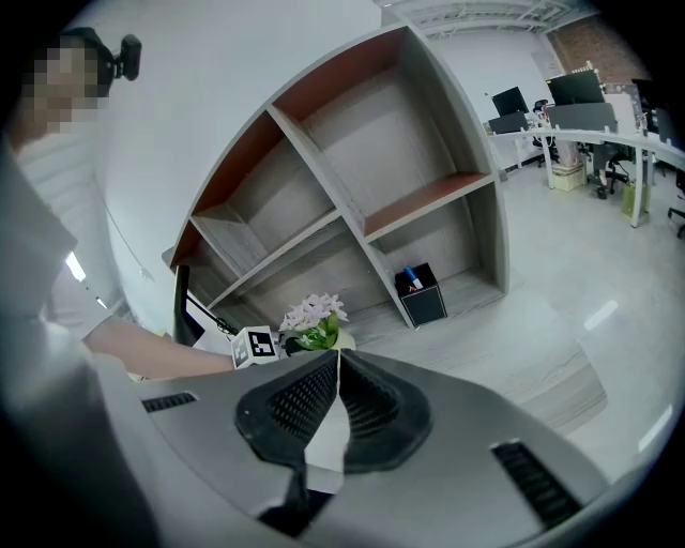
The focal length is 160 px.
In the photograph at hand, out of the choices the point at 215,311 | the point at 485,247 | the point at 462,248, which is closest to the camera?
the point at 485,247

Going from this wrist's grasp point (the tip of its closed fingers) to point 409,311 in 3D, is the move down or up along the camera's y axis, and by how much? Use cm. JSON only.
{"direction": "down", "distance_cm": 4.3}

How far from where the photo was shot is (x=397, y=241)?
0.415 metres

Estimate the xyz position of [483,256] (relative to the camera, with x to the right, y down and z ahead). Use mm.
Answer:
(379, -41, 359)

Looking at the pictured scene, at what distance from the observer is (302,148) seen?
0.208m

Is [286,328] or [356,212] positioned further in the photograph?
[286,328]

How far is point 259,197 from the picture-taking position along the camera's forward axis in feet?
1.294

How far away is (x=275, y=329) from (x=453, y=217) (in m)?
0.799

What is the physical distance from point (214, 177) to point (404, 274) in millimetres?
491

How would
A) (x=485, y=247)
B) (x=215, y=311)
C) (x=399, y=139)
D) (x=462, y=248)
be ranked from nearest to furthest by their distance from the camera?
(x=399, y=139), (x=485, y=247), (x=462, y=248), (x=215, y=311)

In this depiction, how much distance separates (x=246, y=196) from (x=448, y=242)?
22.70 inches

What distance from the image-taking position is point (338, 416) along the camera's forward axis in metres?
0.305

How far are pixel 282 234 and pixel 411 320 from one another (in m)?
0.423

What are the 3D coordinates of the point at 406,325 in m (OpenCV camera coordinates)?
(0.171, 0.149, 0.413)

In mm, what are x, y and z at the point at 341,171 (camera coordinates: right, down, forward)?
(-3, -225, 332)

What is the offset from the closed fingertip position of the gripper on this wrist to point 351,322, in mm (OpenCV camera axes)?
(35, 124, 436)

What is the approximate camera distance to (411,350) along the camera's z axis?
350 mm

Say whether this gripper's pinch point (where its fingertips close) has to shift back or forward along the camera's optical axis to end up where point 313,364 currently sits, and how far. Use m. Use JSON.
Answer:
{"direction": "back", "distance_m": 0.022}

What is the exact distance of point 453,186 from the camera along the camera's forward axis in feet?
0.766

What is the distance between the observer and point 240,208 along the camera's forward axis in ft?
1.368

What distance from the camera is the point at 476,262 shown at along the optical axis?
402 millimetres

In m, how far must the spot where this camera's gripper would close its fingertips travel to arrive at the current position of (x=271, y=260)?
0.278

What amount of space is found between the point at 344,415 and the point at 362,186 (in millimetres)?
534

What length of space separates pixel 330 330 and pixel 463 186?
1.370 ft

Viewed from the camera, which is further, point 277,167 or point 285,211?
point 285,211

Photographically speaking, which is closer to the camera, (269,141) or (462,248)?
(269,141)

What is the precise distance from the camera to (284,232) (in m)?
0.445
